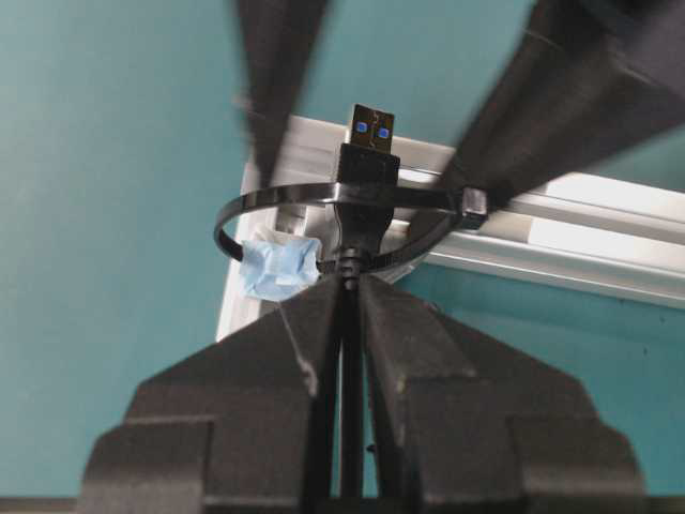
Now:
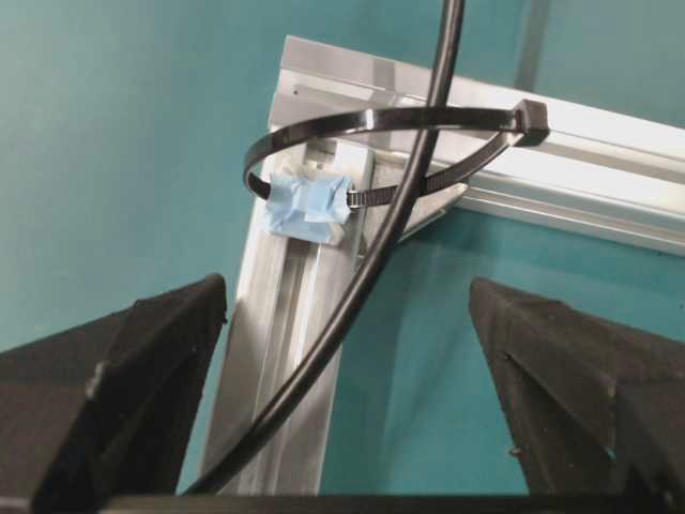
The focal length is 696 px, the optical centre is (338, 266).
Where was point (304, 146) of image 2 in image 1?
[275, 211]
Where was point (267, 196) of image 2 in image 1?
[240, 258]
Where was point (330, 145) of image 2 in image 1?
[300, 210]
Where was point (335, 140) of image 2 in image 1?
[305, 206]
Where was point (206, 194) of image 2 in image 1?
[183, 256]
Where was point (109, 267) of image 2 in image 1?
[89, 331]
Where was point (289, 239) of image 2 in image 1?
[262, 302]
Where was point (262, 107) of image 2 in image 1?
[237, 170]
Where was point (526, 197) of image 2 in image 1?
[492, 253]
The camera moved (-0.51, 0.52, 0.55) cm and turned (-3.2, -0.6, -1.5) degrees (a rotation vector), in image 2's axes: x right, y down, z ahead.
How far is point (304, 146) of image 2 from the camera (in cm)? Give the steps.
Match in image 1: (275, 211)
Lens distortion: small
Without the rotation = (275, 211) rotated by (3.2, 0.6, 1.5) degrees = (284, 170)
Parallax in y = 170 - 146 = 24 px
Pixels from centre = 170 - 266 = -96 px
Depth = (focal length * move down - pixels from centre * move ahead) / parallax = (696 * 0.52 - (-96) * 0.55) / 24 = (361.92 - (-52.8)) / 24 = 414.72 / 24 = 17.3 cm
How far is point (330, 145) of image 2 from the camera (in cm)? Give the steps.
Match in image 1: (300, 210)
Lens distortion: small
Without the rotation = (300, 210) rotated by (3.2, 0.6, 1.5) degrees = (309, 170)
Parallax in y = 170 - 145 = 25 px
Pixels from centre = 170 - 266 = -96 px
Depth = (focal length * move down - pixels from centre * move ahead) / parallax = (696 * 0.52 - (-96) * 0.55) / 25 = (361.92 - (-52.8)) / 25 = 414.72 / 25 = 16.6 cm
